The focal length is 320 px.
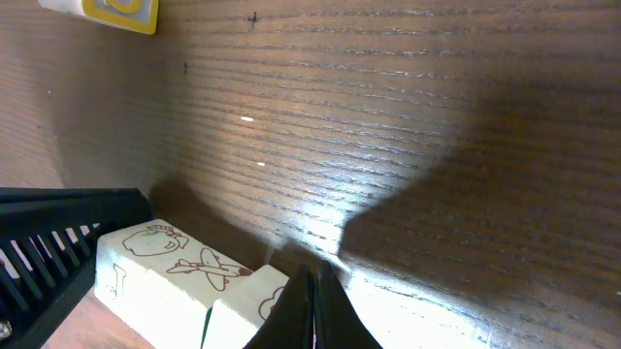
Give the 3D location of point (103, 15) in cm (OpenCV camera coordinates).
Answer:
(-7.5, -5.8, 11.4)

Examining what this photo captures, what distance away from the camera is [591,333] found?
3.06 inches

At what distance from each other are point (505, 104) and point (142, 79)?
14.3 cm

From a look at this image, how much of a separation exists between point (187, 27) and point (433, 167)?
4.24 inches

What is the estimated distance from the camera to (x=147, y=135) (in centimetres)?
14.6

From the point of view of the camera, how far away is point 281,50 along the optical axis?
108mm

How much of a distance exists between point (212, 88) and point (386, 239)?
0.285ft

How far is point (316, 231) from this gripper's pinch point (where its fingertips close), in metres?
0.022

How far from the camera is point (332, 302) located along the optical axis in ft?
0.225

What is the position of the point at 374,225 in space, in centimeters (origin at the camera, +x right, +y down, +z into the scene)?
(2.1, 1.7, 10.1)

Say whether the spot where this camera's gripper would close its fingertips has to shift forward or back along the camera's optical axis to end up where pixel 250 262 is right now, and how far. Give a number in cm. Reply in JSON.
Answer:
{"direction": "forward", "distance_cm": 3.2}

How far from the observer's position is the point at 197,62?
126 millimetres

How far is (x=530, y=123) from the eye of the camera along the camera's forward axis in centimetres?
7.8

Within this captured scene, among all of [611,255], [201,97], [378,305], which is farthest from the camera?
[201,97]

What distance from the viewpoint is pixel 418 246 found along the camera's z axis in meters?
0.095

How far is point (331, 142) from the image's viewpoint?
10.3 centimetres

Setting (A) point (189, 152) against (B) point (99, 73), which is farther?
(B) point (99, 73)

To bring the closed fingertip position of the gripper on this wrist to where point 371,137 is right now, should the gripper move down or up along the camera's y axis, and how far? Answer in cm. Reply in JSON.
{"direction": "up", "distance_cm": 4.6}

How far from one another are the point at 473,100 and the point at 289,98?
0.057 meters

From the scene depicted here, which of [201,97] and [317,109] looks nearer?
[317,109]

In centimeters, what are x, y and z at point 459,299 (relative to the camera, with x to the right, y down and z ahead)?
(4.4, 3.7, 9.1)

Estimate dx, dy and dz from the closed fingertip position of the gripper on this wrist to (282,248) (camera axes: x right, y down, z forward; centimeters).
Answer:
(-0.9, -0.7, 2.3)

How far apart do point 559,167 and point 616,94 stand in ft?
0.062

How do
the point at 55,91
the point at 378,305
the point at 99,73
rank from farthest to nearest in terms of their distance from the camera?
the point at 55,91 > the point at 99,73 > the point at 378,305

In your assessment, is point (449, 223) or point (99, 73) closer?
point (449, 223)

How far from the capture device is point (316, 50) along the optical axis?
0.102 m
